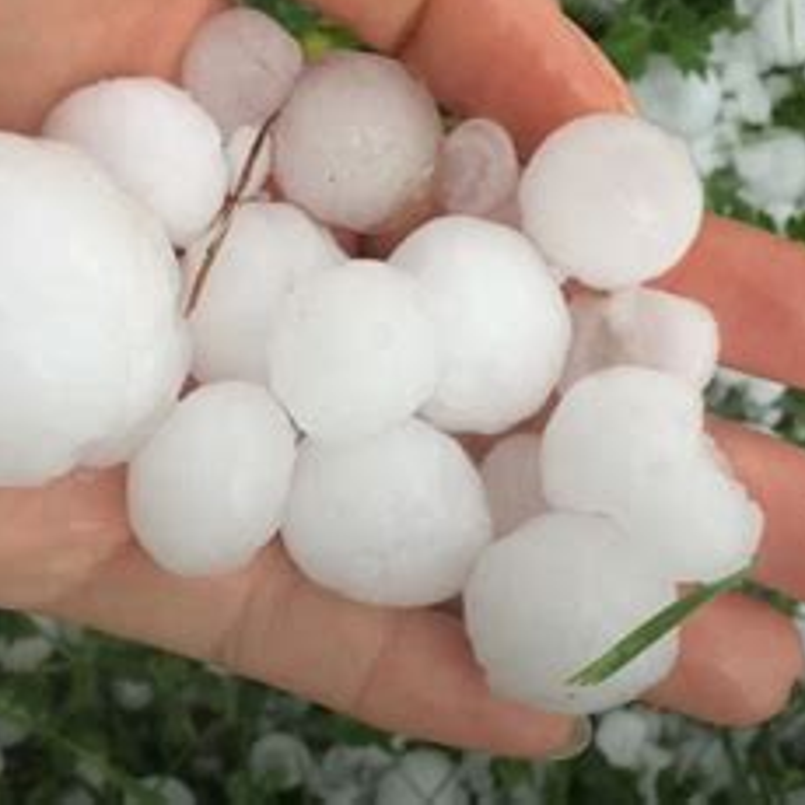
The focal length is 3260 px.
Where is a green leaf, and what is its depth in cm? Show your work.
Position in the image: (656, 628)
Edges: (572, 684), (750, 565)
Apparent size = √((750 - 572)² + (684 - 565)²) = 214 px
Real size ≈ 2.6 cm
Distance from the camera = focal length × real size / apparent size = 3260 × 2.6 / 214 = 39.6 cm
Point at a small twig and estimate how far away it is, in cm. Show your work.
Position in the image: (229, 215)
Edges: (183, 313), (274, 113)
Apparent size = √((274 - 183)² + (313 - 113)²) = 220 px
Real size ≈ 2.8 cm
Distance from the camera = focal length × real size / apparent size = 3260 × 2.8 / 220 = 41.5 cm
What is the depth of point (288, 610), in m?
0.417
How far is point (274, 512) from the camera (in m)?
0.403
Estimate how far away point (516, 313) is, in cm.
40.5
